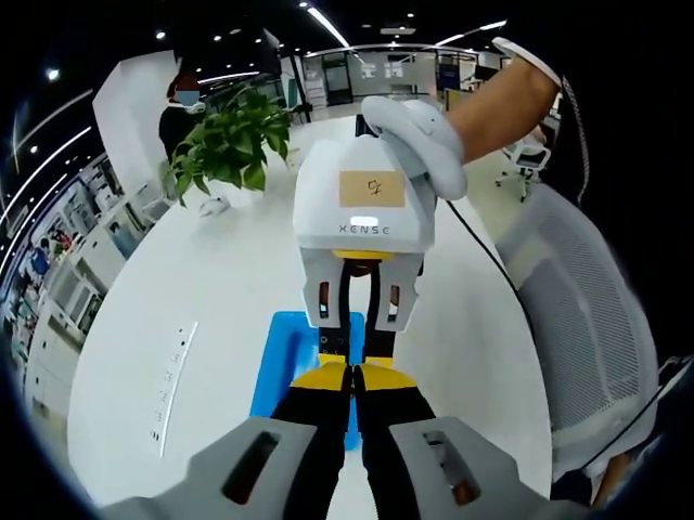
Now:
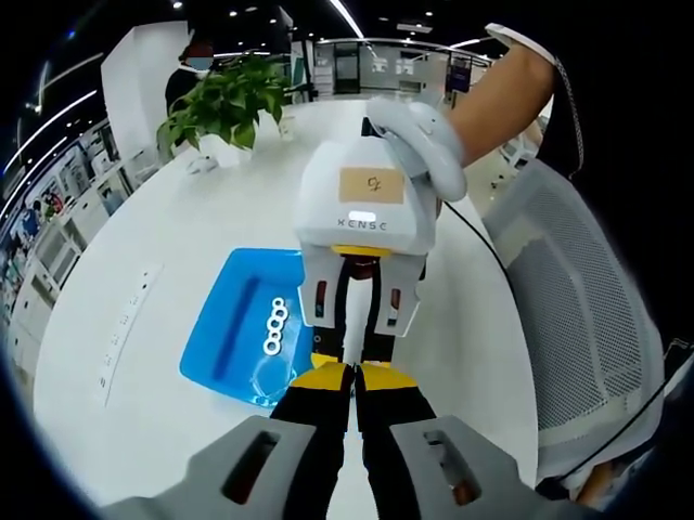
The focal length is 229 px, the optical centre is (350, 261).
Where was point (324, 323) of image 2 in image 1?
moved
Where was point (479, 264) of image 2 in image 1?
[494, 294]
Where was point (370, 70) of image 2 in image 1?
[360, 78]
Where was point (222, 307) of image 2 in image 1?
[274, 365]
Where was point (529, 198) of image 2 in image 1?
[536, 223]
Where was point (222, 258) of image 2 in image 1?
[259, 313]
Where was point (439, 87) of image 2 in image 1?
[430, 86]
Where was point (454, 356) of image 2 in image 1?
[476, 382]
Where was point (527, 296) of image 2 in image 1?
[537, 315]
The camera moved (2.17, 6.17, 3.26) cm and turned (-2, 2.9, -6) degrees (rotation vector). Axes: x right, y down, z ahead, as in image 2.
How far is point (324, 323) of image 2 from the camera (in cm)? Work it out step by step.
In image 1: it moved, so can't triangulate
Estimated depth ≈ 16.0 cm
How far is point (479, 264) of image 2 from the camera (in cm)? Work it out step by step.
In image 1: (494, 294)
Lens distortion: too large to triangulate
Estimated depth ≈ 30.2 cm
